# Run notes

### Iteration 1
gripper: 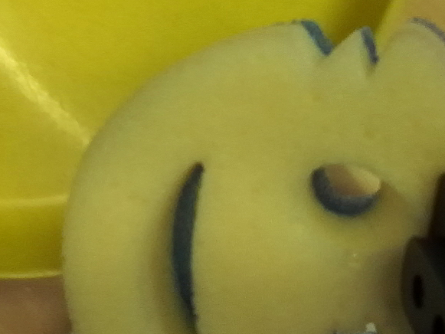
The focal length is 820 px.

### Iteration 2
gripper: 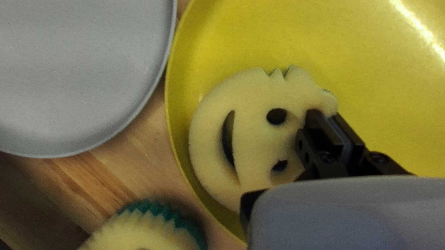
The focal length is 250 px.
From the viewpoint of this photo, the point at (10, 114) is 9 in away.
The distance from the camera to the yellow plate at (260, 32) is 7 in.
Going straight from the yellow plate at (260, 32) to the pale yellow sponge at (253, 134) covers 3 in.
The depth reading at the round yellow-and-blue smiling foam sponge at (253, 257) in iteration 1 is 6 in.
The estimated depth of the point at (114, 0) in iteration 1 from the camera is 10 in.
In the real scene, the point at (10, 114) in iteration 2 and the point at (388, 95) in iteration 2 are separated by 12 in, point to point.
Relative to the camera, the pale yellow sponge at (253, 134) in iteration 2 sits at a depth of 6 in.
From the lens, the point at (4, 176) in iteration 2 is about 10 in away.
